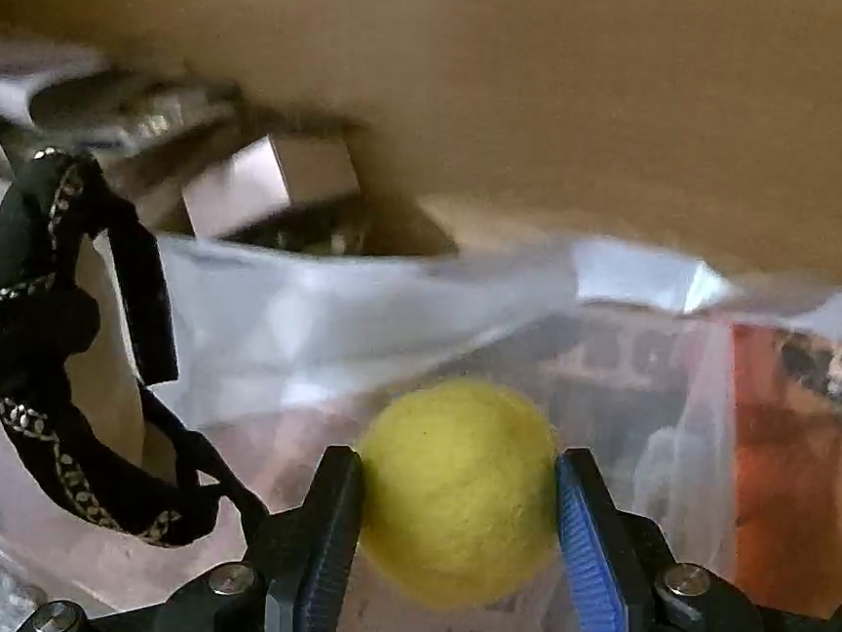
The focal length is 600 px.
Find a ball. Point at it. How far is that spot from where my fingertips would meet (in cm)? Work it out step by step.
Where the fingertips would meet: pixel (459, 487), depth ≈ 12.9 cm
Ball: pixel (459, 492), depth ≈ 10.0 cm
Forward = object depth - fingertip depth = 10.0 - 12.9 = -2.9 cm
Right of the fingertips ≈ 0.0 cm
Down from the fingertips ≈ -0.7 cm
Distance = √(forward² + right² + down²) = √((-2.9)² + 0.0² + (-0.7)²) = 3.0 cm
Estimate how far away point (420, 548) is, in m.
0.100
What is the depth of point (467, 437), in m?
0.105
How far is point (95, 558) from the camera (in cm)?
20.8
